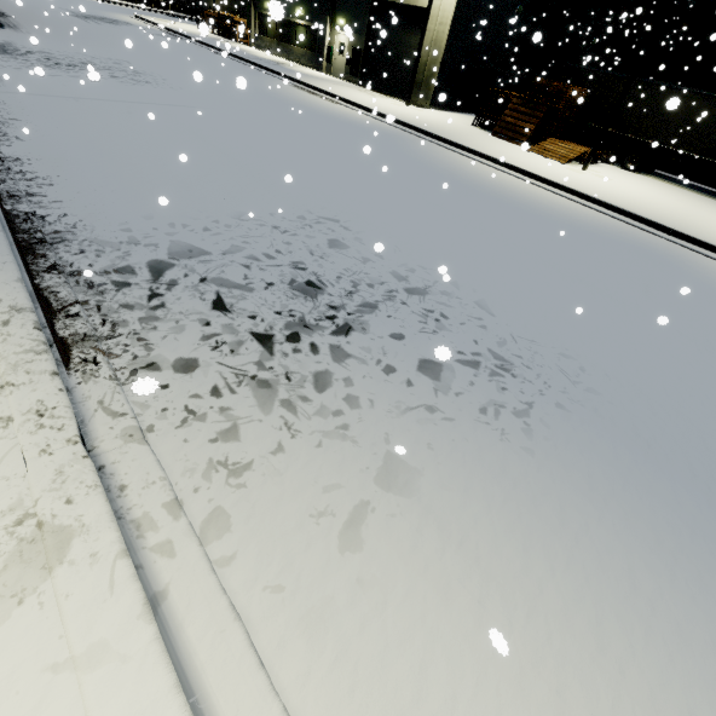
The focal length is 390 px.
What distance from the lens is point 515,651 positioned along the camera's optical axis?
2574 millimetres

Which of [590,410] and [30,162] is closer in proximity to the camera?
[590,410]

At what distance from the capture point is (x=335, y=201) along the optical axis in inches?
345

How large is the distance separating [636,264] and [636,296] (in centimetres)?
221

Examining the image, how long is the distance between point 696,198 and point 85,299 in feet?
74.8

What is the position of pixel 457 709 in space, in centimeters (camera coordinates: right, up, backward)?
(60, -211, -229)

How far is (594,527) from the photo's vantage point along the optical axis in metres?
3.42

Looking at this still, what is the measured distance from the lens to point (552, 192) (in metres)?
13.7

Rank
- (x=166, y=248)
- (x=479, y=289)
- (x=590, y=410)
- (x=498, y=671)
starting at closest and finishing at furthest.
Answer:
(x=498, y=671) < (x=590, y=410) < (x=166, y=248) < (x=479, y=289)

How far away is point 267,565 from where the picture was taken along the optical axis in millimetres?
2710

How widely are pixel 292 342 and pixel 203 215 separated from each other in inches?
149

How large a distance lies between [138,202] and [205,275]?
8.79 feet

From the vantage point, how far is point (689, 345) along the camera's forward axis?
659cm

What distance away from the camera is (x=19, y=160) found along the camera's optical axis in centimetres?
722

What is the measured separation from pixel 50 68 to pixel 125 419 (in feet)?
56.7

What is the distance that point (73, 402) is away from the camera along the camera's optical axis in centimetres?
334

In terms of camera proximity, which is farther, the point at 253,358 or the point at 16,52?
the point at 16,52

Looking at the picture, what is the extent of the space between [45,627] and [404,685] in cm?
204

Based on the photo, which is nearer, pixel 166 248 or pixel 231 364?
pixel 231 364

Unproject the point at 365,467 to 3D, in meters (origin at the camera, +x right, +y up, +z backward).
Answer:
(0.07, -0.99, -3.48)

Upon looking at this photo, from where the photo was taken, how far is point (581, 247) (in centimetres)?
957

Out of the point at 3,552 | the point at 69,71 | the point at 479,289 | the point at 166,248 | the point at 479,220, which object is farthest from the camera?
the point at 69,71

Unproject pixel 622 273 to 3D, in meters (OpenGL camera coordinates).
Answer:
(5.92, 1.88, -8.68)
